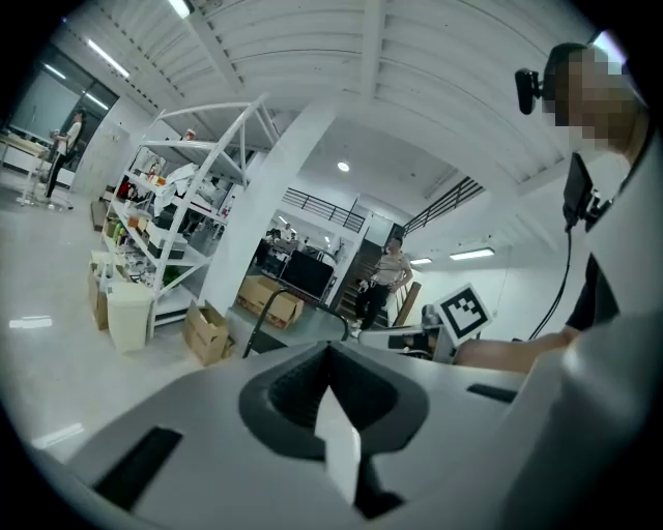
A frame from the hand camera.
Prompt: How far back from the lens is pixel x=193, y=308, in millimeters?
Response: 957 millimeters.

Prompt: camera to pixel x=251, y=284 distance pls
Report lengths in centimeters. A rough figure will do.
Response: 151 centimeters.

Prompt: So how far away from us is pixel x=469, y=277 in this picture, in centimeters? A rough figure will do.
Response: 288 centimeters.

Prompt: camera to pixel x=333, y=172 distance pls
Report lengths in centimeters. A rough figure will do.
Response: 681 centimeters.

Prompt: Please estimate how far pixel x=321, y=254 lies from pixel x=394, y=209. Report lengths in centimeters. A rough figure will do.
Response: 619 centimeters.

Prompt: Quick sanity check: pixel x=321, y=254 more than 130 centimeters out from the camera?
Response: Yes.

